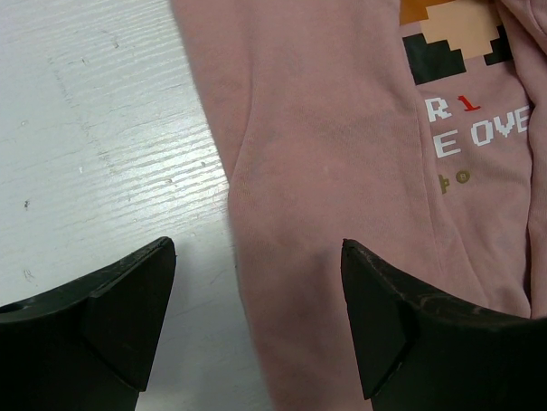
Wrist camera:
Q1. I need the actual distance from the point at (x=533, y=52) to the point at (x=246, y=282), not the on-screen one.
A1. 20.2 cm

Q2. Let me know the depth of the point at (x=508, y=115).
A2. 19.5 cm

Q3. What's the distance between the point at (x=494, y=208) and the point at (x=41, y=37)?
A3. 25.1 cm

